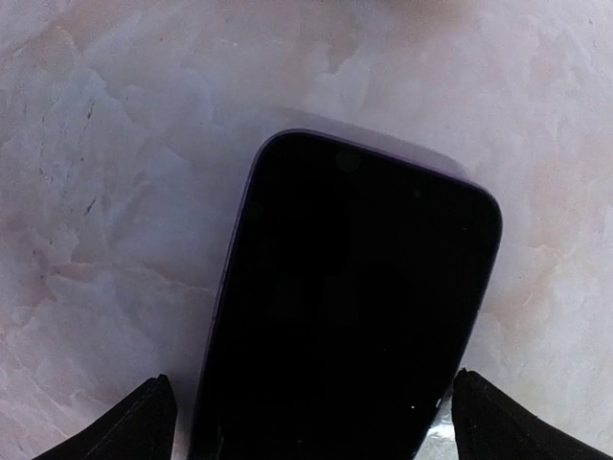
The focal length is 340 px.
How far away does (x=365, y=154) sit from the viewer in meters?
0.086

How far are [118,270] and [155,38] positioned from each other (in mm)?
77

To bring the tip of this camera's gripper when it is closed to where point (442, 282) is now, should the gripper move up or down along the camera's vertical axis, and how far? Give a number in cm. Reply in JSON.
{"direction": "up", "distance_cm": 3.6}

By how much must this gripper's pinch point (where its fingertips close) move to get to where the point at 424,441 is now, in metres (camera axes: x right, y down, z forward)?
(0.040, 0.023, 0.004)

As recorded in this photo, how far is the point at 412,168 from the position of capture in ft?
0.285

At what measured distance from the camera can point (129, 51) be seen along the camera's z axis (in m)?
0.092

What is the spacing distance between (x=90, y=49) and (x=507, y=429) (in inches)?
6.72

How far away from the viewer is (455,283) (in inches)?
3.49

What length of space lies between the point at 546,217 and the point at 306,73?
0.302 feet

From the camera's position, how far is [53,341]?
95mm

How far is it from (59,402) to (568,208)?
0.205 m

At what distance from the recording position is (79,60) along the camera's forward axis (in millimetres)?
92

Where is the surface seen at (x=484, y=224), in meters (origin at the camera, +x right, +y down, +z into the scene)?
(0.050, -0.002, 0.087)

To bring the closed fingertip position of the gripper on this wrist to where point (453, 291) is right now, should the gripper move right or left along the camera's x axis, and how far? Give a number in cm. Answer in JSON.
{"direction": "right", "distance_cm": 4.0}

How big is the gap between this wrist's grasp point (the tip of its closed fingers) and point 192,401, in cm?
3.9

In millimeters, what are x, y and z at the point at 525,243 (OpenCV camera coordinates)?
(72, 4, 96)

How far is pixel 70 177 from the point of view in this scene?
94 mm

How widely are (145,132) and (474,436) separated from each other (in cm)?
13.4

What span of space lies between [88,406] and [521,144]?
18.0 centimetres

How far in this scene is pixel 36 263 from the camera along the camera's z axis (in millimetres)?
94

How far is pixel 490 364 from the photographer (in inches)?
3.83

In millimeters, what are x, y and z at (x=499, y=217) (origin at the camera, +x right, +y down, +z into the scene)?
(56, -4, 87)
